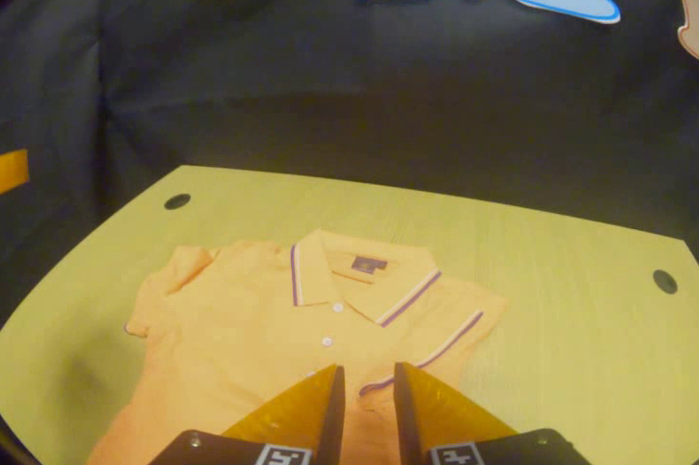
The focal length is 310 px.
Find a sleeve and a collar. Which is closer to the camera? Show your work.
Sleeve: pixel (189, 263), depth: about 35.7 cm
Collar: pixel (381, 301), depth: about 32.4 cm
Compare the depths: 32.4 < 35.7
Closer: collar
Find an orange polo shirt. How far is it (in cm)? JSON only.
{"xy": [257, 313], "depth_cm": 30.5}
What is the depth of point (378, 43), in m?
0.349
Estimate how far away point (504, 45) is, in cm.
29.8
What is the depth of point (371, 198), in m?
0.517
